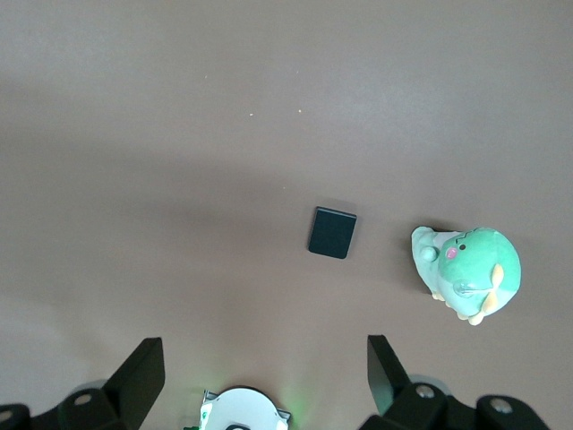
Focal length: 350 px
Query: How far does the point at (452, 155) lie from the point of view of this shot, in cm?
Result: The z-distance from the camera to the point at (452, 155) is 58.2 cm.
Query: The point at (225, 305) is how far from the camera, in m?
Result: The range from the camera to the point at (225, 305) is 0.682 m.
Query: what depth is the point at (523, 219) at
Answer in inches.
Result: In camera coordinates, the point at (523, 219) has a depth of 23.5 in.
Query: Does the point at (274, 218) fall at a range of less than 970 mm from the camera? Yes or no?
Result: Yes
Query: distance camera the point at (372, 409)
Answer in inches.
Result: The point at (372, 409) lies at roughly 27.9 in from the camera.
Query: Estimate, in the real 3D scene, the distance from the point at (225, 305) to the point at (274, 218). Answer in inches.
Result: The point at (225, 305) and the point at (274, 218) sit about 8.0 in from each other.
